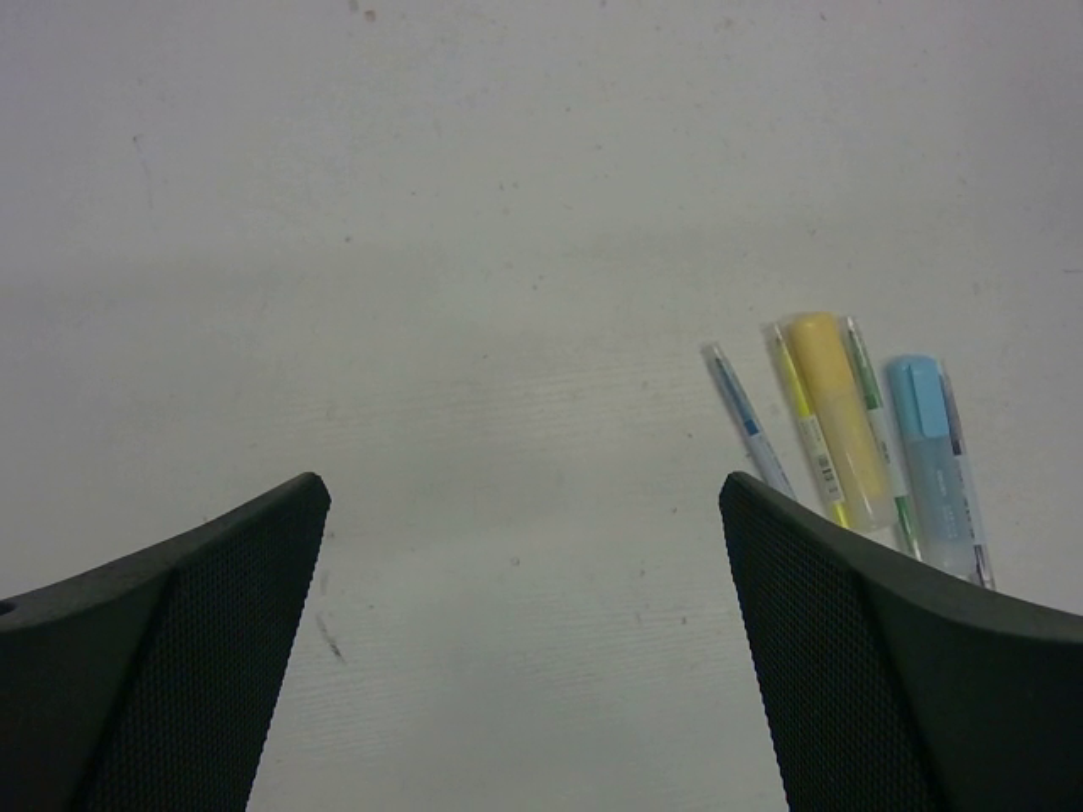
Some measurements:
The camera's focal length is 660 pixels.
gripper opening for the yellow marker at column 814, row 330 ... 2.3 cm.
distance from the yellow marker at column 814, row 330 to the blue marker at column 911, row 373 ... 5.9 cm.
the yellow marker at column 814, row 330 maximum length ... 11.9 cm.
the yellow marker at column 814, row 330 distance to camera ... 34.6 cm.
